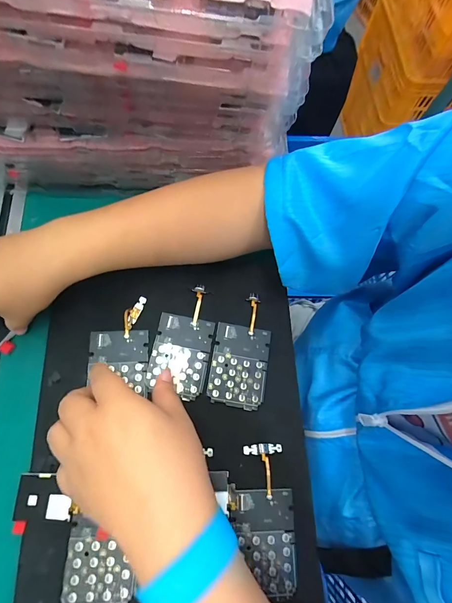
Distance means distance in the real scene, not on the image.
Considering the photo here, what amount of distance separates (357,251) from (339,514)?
280 mm

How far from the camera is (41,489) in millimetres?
265

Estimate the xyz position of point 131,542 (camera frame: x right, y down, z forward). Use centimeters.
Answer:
(-5.2, 13.2, 16.9)

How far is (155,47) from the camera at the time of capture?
8.82 inches

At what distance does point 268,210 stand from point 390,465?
235mm

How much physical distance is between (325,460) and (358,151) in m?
0.308

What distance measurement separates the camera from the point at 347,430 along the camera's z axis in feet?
1.060

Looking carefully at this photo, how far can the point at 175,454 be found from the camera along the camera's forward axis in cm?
19.1

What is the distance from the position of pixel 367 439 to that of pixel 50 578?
0.288m

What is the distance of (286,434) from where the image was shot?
0.996 feet

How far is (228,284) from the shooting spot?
341 millimetres

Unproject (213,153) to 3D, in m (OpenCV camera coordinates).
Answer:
(-0.013, -0.155, 0.329)

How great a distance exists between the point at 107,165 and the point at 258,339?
0.818ft

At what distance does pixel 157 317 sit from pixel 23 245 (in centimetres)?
13.4

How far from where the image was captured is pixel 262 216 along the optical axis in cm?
27.1

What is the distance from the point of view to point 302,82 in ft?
0.774

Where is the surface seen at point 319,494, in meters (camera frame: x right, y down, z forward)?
(0.105, 0.218, 0.351)

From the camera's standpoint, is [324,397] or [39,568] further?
[324,397]

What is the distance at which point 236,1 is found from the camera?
0.201 metres

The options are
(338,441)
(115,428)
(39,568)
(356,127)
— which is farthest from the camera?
(356,127)

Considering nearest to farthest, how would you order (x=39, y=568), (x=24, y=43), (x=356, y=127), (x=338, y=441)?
(x=24, y=43), (x=39, y=568), (x=338, y=441), (x=356, y=127)

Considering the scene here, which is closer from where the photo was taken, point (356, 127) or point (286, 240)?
point (286, 240)
